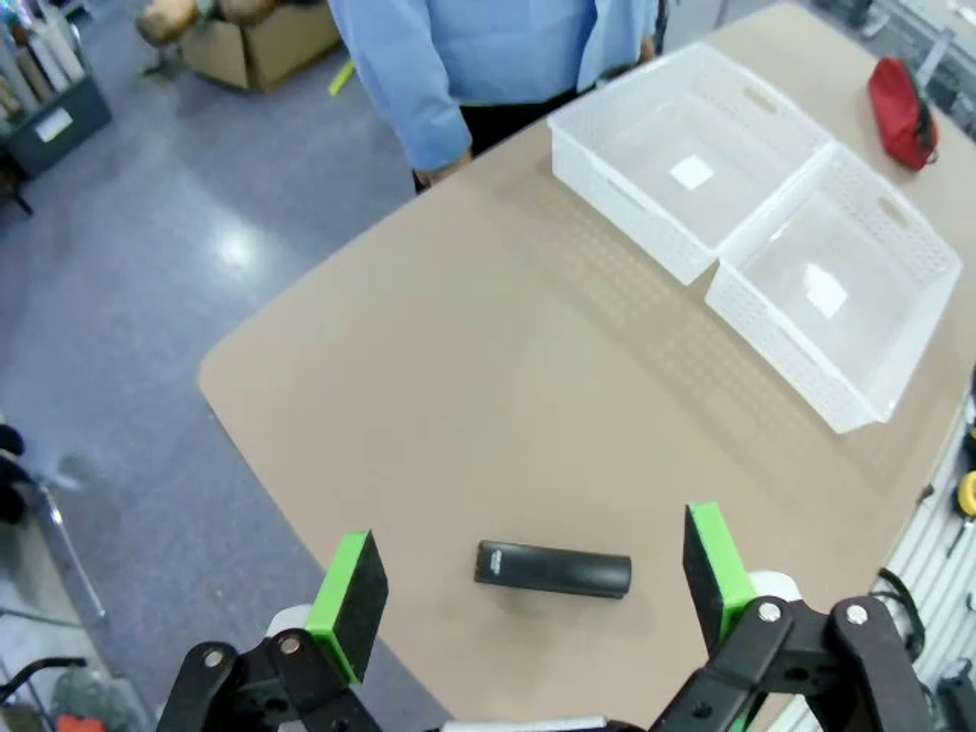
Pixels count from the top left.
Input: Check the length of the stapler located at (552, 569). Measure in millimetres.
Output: 115 mm
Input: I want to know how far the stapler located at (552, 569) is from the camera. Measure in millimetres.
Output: 383 mm
